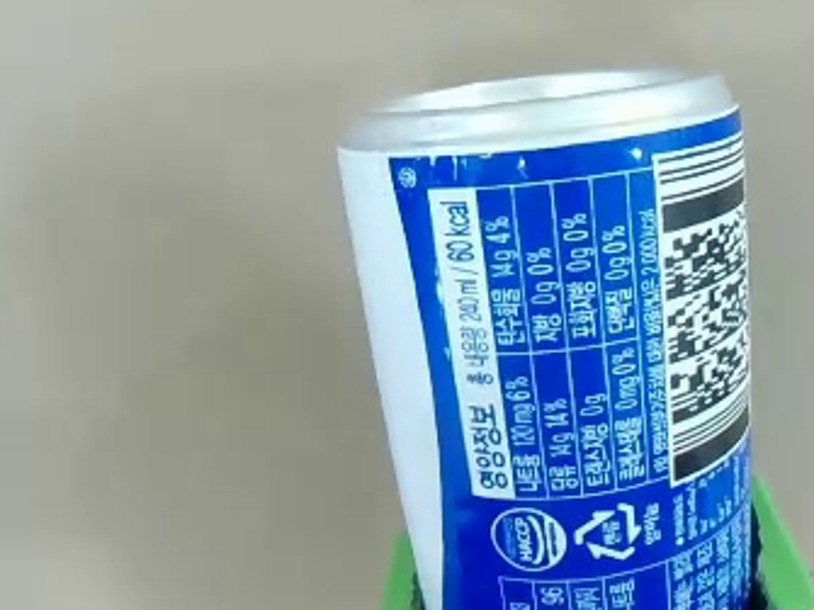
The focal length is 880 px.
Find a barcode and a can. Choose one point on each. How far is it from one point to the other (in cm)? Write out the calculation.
Barcode: at (696, 181), depth ≈ 10.1 cm
Can: at (550, 224), depth ≈ 9.7 cm
Gap across the image ≈ 1.8 cm
Depth gap = 10.1 - 9.7 = 0.4 cm
Total distance = √(gap across the image² + depth gap²) = √(1.8² + 0.4²) = 1.8 cm
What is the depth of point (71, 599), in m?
0.213
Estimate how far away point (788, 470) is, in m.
0.216
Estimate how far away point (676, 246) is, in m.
0.102
